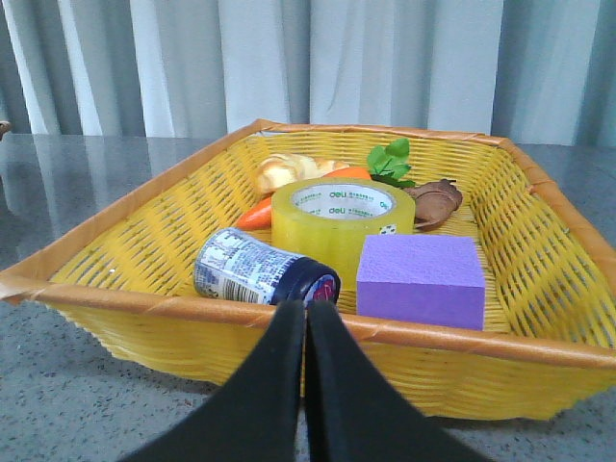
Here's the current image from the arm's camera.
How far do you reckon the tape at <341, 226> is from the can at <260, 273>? 3in
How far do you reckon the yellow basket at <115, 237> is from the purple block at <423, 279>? 7in
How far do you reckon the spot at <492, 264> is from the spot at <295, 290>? 7in
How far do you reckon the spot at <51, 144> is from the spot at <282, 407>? 30in
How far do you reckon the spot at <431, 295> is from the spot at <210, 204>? 9in
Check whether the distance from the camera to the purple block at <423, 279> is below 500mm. yes
